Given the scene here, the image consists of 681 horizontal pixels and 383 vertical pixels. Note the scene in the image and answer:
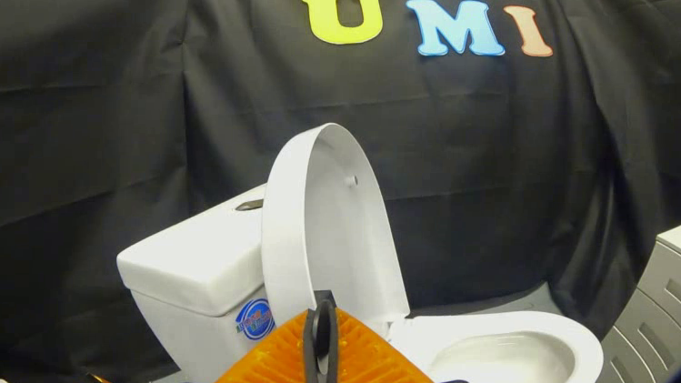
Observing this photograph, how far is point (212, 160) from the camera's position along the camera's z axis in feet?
3.088

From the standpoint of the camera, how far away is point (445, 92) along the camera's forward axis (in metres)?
0.952

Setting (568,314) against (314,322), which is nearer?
(314,322)

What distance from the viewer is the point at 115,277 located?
2.027 feet

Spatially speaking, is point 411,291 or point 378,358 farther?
point 411,291

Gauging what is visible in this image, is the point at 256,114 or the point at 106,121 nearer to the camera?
the point at 106,121

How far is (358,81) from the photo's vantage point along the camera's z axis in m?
0.952

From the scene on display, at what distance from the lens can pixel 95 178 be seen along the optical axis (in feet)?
1.965

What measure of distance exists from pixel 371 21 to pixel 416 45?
19.5 cm

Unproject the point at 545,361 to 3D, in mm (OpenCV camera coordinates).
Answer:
(358, 333, 335)

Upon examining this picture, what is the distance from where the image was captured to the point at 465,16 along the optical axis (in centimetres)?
91.3

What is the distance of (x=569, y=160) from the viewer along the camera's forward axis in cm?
96.5

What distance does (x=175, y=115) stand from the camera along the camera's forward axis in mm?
868

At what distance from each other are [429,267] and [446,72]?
0.816 m

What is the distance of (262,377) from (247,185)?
945 millimetres

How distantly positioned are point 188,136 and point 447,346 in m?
1.011

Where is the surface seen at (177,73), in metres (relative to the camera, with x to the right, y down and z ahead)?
(-0.570, -0.481, 0.862)
